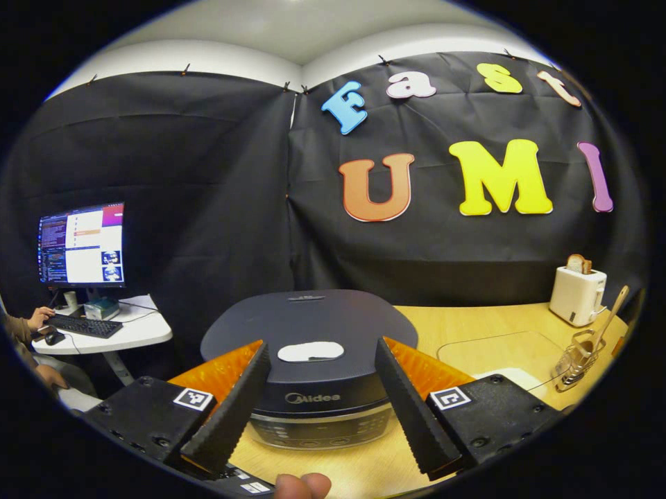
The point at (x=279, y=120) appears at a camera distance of 96.3 centimeters.
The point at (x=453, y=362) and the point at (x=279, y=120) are 131.0 centimeters apart.
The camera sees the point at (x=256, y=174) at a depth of 92.1 centimeters.
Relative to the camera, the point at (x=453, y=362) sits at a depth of 34.5 centimeters.
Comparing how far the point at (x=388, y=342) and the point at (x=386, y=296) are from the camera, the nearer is the point at (x=388, y=342).
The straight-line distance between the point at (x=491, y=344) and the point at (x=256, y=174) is 110.8 centimeters.
